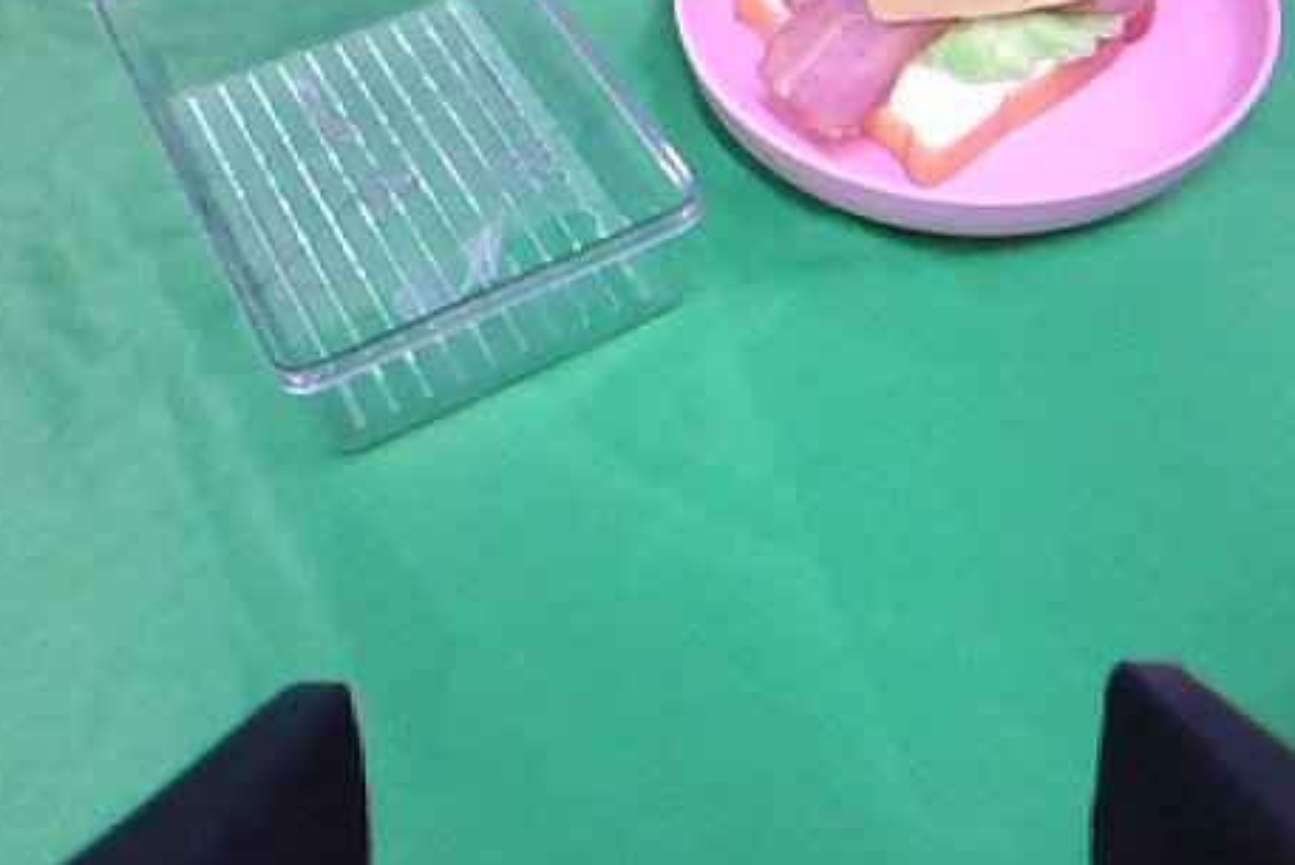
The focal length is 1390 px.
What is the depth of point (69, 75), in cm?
51.3
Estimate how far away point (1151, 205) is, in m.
0.478
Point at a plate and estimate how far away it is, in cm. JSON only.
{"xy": [1146, 123], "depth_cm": 49.2}
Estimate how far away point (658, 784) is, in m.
0.366
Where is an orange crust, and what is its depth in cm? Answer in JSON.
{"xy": [928, 165], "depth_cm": 46.8}
